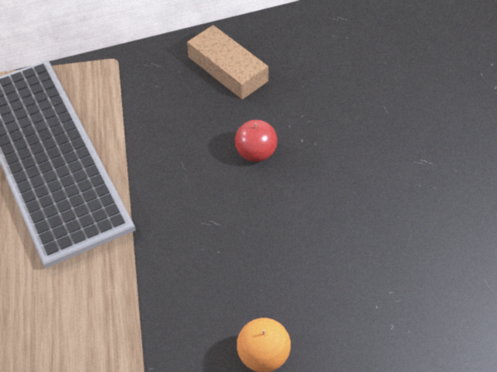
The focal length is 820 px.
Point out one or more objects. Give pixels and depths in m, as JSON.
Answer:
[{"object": "keyboard", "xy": [55, 168], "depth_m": 1.171}]

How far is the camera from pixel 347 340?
1.025 metres

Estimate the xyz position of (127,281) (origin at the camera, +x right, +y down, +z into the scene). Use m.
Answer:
(-0.159, 0.126, 1.077)

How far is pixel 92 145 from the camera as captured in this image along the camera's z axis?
3.983ft

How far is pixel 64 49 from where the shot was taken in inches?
62.05

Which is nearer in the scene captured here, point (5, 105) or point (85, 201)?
point (85, 201)

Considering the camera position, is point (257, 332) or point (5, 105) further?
point (5, 105)

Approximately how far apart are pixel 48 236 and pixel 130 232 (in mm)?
109

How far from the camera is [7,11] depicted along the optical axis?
4.807 ft

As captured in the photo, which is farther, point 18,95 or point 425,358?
point 18,95

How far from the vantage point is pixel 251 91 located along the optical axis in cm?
126.9

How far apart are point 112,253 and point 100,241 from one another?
0.022m

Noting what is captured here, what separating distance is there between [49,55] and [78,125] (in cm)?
41.4

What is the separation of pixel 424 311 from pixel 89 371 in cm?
42.6

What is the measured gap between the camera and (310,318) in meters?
1.043

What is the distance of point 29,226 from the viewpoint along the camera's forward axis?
3.655 ft

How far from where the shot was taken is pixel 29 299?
3.492ft

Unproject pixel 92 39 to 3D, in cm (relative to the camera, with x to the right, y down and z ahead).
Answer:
(-30.1, -28.3, 157.9)
